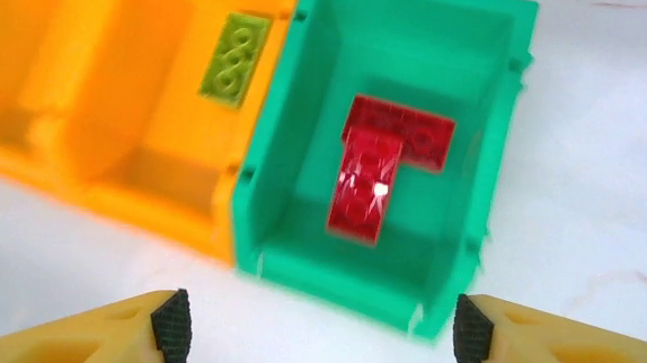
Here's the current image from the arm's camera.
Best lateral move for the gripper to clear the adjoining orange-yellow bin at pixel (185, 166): right.
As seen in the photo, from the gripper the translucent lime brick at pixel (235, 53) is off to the left.
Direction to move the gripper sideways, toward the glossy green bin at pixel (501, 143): right.
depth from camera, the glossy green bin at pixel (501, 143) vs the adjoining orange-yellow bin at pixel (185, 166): closer
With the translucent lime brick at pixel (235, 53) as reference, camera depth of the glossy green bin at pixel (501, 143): closer.
